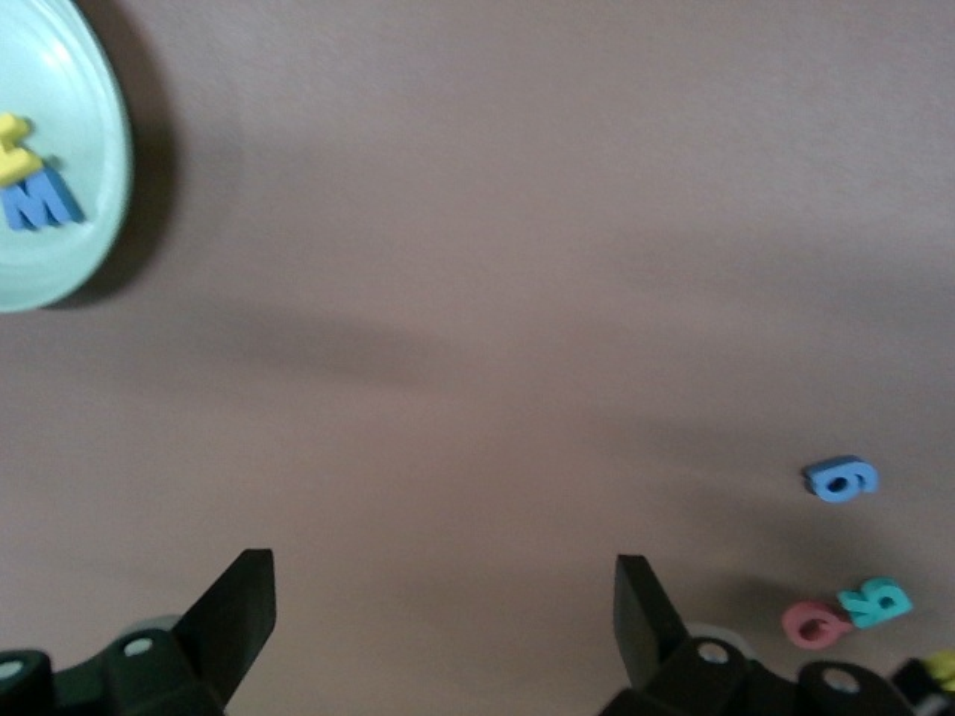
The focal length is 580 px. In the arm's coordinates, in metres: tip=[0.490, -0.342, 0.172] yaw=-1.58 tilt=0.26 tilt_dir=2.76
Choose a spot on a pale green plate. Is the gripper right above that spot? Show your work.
Pale green plate: pixel (57, 82)
Going straight down, the gripper lands at: (492, 372)
Error right in the picture ≈ -0.222 m
Error up in the picture ≈ 0.159 m
Picture right, in the arm's axes = (cos(yaw), sin(yaw)) = (cos(-1.58), sin(-1.58)) = (-0.009, -1.000)
Picture up, in the arm's axes = (-sin(yaw), cos(yaw)) = (1.000, -0.009)
Move = error right × picture right + error up × picture up = -0.222 × (-0.009, -1.000) + 0.159 × (1.000, -0.009) = (0.161, 0.221) m
New position = tip + move = (0.490, -0.342) + (0.161, 0.221) = (0.651, -0.121) m
Length of the move = √(0.161² + 0.221²) = 0.273 m
Lined up (within 0.02 m)? 0.273 ≥ 0.02, so no
